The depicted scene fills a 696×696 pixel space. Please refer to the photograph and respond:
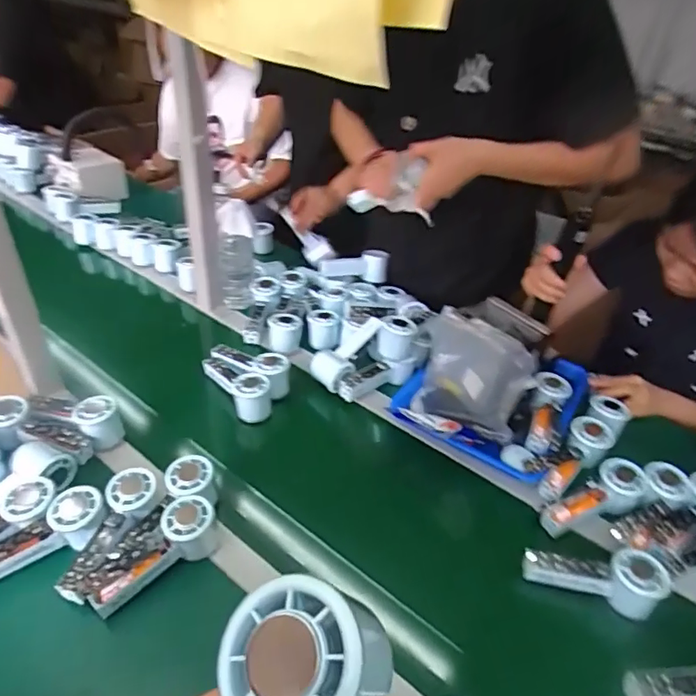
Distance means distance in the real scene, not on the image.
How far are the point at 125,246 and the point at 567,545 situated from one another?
101.2 centimetres

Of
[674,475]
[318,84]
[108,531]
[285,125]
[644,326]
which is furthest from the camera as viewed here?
[285,125]

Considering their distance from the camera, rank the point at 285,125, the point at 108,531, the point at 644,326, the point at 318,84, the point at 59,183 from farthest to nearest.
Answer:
the point at 285,125 → the point at 59,183 → the point at 318,84 → the point at 644,326 → the point at 108,531

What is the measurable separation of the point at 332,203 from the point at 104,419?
0.640 meters

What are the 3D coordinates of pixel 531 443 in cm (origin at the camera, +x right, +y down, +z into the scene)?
(27.5, 14.2, 76.8)

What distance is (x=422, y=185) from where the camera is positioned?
32.25 inches

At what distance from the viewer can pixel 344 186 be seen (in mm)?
1091

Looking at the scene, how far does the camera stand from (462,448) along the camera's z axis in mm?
759

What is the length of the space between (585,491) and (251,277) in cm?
67.7

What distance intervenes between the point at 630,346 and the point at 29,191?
4.921ft

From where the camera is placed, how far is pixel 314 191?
109.7 cm

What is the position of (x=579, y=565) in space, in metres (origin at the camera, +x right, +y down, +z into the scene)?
(0.276, 0.259, 0.610)

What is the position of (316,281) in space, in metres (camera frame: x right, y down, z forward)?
(-0.064, -0.138, 1.062)

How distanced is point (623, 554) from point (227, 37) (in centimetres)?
70.9

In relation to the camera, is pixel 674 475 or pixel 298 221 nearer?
pixel 674 475

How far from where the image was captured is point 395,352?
85.4 centimetres

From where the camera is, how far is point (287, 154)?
1600 millimetres

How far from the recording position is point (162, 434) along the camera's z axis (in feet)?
5.849

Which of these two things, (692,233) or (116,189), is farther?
(116,189)

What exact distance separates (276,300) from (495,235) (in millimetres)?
448

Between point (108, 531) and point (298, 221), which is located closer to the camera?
point (108, 531)

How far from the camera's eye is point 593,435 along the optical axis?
76.0cm

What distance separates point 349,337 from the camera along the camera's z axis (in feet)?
2.938
